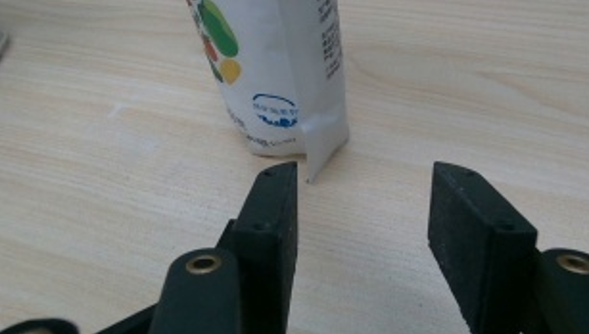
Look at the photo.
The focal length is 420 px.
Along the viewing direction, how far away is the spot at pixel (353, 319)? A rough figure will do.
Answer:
14 cm
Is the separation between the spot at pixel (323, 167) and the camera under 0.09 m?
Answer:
nope
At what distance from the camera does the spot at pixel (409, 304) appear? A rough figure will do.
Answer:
14 cm
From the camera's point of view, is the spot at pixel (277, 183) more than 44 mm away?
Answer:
yep
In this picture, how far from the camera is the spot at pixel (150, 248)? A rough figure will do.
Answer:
17 cm
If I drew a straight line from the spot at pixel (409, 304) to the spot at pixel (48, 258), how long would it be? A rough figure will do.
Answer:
14 cm
